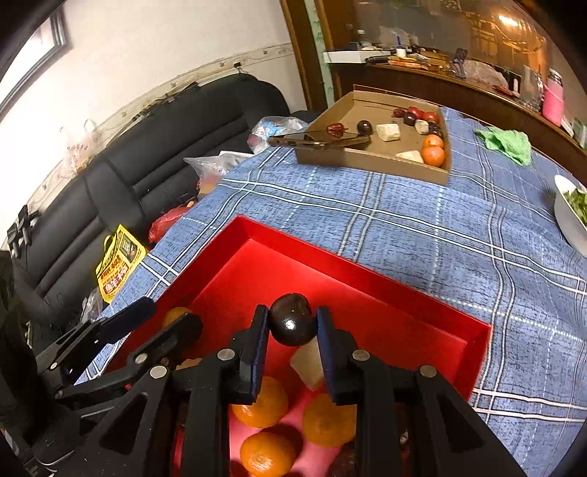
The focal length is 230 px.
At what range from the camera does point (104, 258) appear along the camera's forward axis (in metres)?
0.69

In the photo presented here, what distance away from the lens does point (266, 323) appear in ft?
0.35

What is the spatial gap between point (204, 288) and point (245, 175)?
0.17 m

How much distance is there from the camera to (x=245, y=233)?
225 mm

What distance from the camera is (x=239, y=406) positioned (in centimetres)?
11.0

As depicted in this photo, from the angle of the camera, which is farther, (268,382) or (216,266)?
(216,266)

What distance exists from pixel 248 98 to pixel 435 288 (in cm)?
112.6

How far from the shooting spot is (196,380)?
0.06 m

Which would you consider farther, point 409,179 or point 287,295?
point 409,179

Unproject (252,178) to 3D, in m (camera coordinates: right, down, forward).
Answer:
(-0.051, -0.101, 0.292)

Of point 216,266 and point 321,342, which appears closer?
point 321,342

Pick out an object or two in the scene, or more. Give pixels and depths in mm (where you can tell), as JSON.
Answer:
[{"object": "red box", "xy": [477, 345]}, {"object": "pale chunk", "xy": [310, 361], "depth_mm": 122}, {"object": "dark round fruit", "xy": [292, 323], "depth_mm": 107}]

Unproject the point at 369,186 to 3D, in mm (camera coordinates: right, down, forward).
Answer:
(91, -76, 240)

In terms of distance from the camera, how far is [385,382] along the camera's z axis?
0.06 metres

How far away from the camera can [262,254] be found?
21.6cm

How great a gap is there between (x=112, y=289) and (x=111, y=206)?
1.328ft

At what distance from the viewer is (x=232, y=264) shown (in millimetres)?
217

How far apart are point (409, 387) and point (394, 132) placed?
347mm
